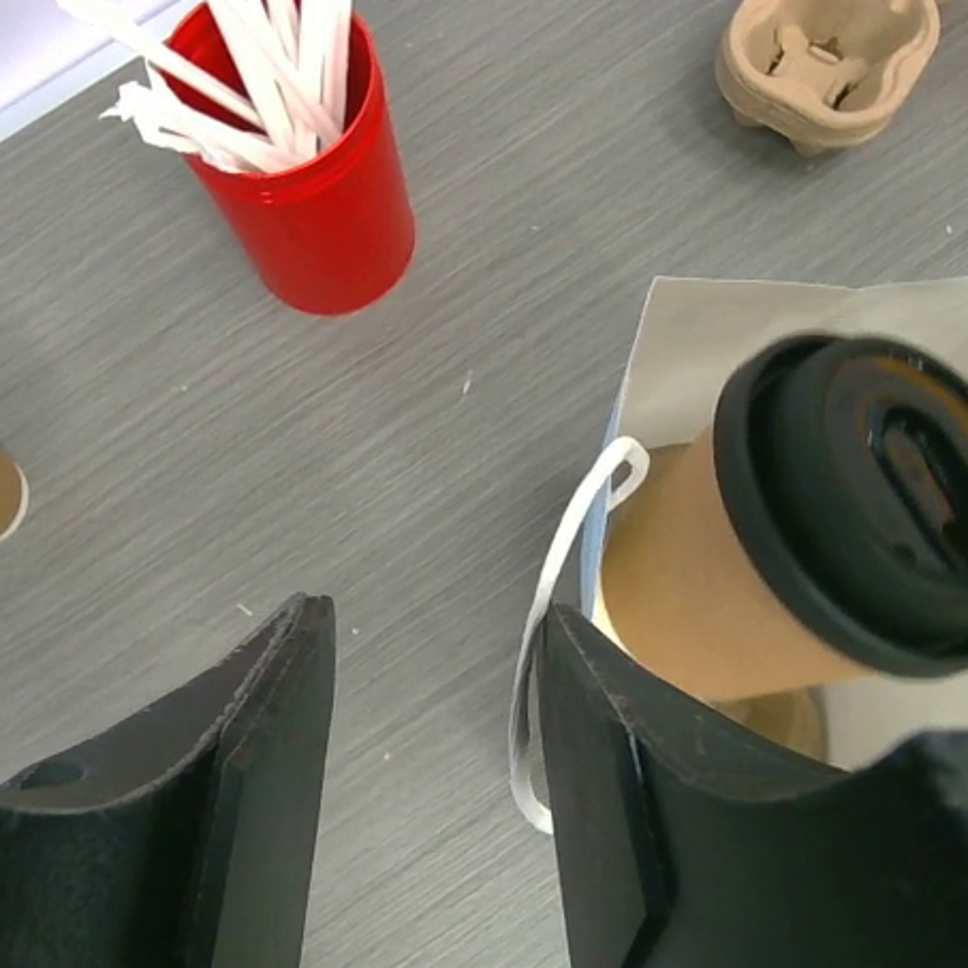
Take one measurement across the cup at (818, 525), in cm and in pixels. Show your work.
Actual span ≈ 8.2 cm
Opposite edges: (796, 339), (838, 680)
Span in pixels = √((838 - 796)² + (680 - 339)²) = 344 px
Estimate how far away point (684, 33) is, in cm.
54.3
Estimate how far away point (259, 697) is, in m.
0.095
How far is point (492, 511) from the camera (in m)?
0.496
